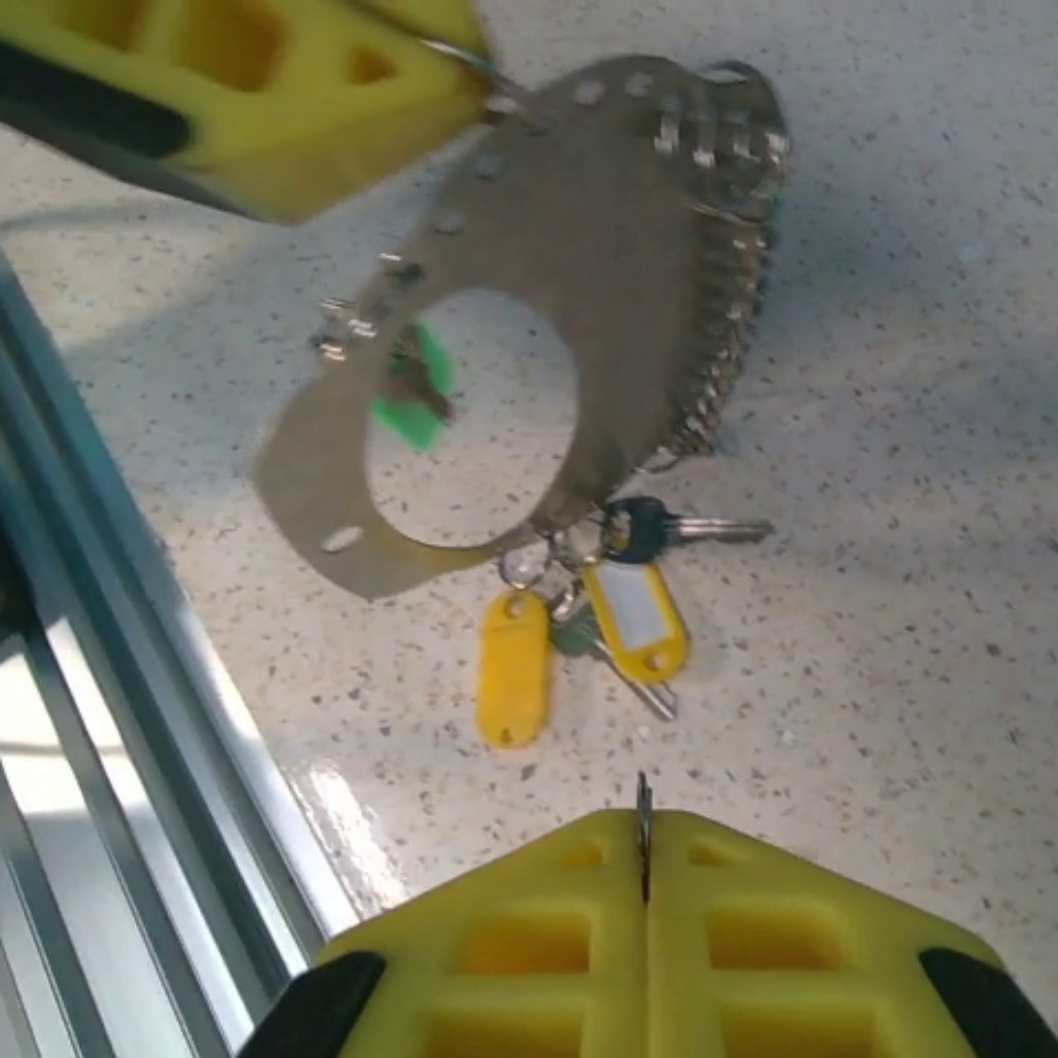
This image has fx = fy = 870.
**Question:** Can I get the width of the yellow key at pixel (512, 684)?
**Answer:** around 2.1 centimetres

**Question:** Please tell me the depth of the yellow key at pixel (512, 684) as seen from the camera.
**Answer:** around 25.7 centimetres

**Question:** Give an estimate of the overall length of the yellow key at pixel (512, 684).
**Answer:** around 4.8 centimetres

